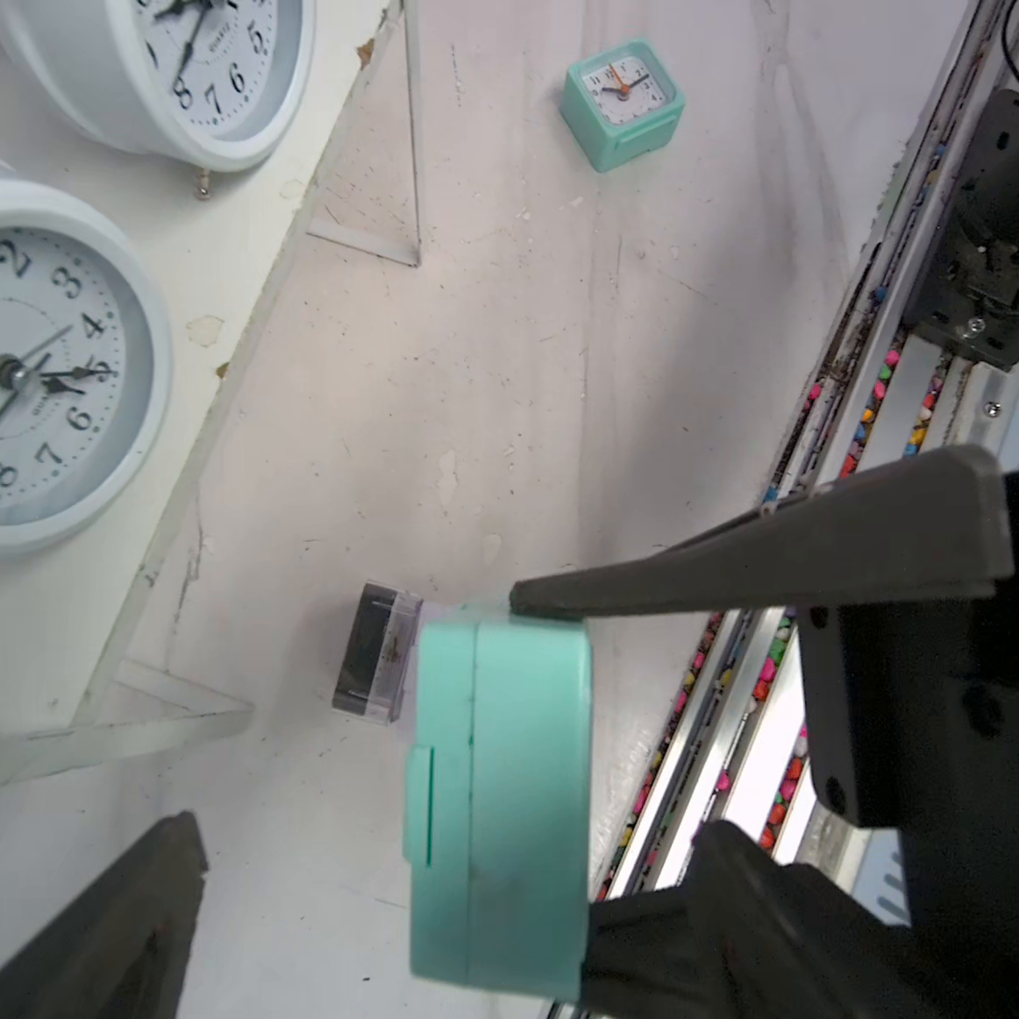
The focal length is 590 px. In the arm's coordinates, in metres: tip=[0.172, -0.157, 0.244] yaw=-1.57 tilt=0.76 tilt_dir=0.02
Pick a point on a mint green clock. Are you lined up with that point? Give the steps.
Mint green clock: pixel (501, 801)
Spot straight below the gripper: (457, 847)
Error right in the picture ≈ 0.008 m
Error up in the picture ≈ 0.007 m
Picture right, in the arm's axes = (cos(yaw), sin(yaw)) = (cos(-1.57), sin(-1.57)) = (0.001, -1.000)
Picture up, in the arm's axes = (-sin(yaw), cos(yaw)) = (1.000, 0.001)
Move = error right × picture right + error up × picture up = 0.008 × (0.001, -1.000) + 0.007 × (1.000, 0.001) = (0.007, -0.008) m
Goal = tip + move = (0.172, -0.157) + (0.007, -0.008) = (0.179, -0.165) m
Distance to move = √(0.007² + (-0.008)²) = 0.011 m
Lined up (within 0.02 m)? 0.011 < 0.02, so yes
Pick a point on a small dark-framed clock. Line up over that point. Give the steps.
Small dark-framed clock: pixel (378, 657)
Spot straight below the gripper: (457, 847)
Error right in the picture ≈ -0.039 m
Error up in the picture ≈ 0.043 m
Picture right, in the arm's axes = (cos(yaw), sin(yaw)) = (cos(-1.57), sin(-1.57)) = (0.001, -1.000)
Picture up, in the arm's axes = (-sin(yaw), cos(yaw)) = (1.000, 0.001)
Move = error right × picture right + error up × picture up = -0.039 × (0.001, -1.000) + 0.043 × (1.000, 0.001) = (0.043, 0.039) m
Goal = tip + move = (0.172, -0.157) + (0.043, 0.039) = (0.215, -0.118) m
Distance to move = √(0.043² + 0.039²) = 0.058 m
Lined up before moving (within 0.02 m)? 0.058 ≥ 0.02, so no
